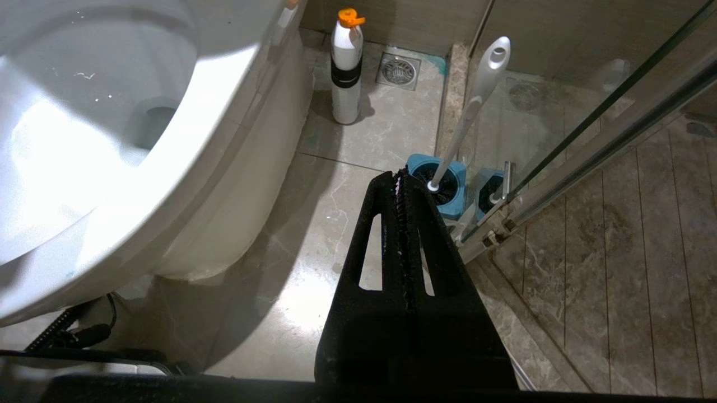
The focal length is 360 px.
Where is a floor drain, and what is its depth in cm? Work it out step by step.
Pixel: (396, 74)
Opposite edges: (379, 67), (416, 75)
Size in the image = √((416 - 379)² + (75 - 67)²) = 38 px
Physical size ≈ 9.6 cm
Distance = focal length × physical size / size in the image = 360 × 9.6 / 38 = 90.9 cm
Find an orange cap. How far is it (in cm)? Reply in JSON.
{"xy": [349, 20], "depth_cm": 59.0}
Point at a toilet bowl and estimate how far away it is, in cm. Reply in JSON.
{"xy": [155, 88], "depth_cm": 54.9}
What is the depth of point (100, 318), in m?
0.657
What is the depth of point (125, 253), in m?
0.321
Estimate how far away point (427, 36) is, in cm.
88.3
